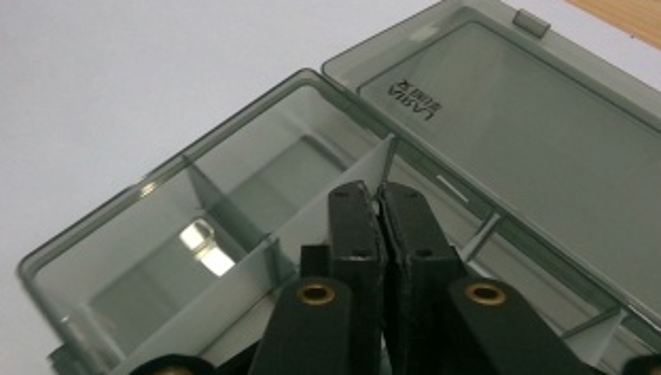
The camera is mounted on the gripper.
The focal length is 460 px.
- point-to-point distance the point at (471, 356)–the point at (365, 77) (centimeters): 17.5
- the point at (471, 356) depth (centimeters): 6.4
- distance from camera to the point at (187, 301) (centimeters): 18.0
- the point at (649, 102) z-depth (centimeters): 23.7
